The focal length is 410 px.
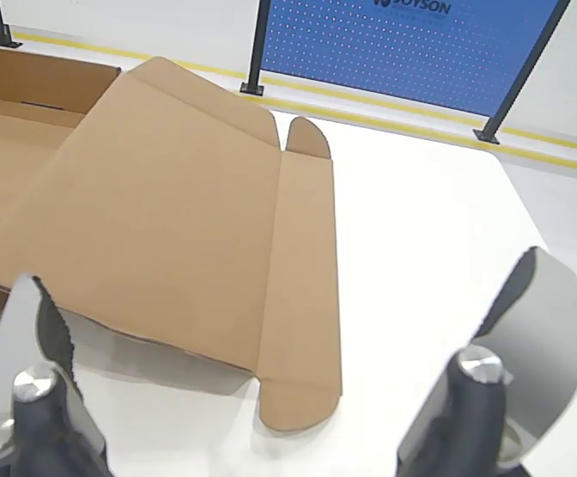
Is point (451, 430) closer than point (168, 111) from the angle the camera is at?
Yes

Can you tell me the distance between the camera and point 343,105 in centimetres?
249.9

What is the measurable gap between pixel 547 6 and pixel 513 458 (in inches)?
105.92

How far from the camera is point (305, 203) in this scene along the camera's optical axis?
45.2cm

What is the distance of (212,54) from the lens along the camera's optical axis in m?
2.414

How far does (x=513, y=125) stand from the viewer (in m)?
2.615

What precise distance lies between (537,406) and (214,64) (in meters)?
2.650

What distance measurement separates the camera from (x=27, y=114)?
1.546 feet

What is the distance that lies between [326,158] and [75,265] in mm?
338

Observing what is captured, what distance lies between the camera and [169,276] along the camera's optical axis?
0.308 metres

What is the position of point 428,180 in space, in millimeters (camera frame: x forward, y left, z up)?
(544, -181, 74)

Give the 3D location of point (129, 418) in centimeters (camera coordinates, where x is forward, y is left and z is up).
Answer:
(26.0, 10.5, -12.0)

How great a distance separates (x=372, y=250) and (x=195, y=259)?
0.188 meters

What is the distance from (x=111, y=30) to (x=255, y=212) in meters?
2.451

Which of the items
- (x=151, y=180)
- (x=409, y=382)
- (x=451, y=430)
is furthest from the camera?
(x=151, y=180)

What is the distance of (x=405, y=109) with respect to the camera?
2.598 metres

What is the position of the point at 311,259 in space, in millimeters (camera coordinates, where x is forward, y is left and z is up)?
(394, -23, -20)

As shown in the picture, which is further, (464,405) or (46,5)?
(46,5)

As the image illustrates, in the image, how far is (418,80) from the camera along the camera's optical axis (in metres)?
2.434

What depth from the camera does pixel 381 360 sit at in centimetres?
33.5

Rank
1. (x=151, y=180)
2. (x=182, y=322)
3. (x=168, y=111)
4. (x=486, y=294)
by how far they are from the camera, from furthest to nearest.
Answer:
(x=168, y=111)
(x=486, y=294)
(x=151, y=180)
(x=182, y=322)

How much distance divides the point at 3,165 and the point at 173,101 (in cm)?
19.1

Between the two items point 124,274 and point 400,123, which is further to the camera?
point 400,123
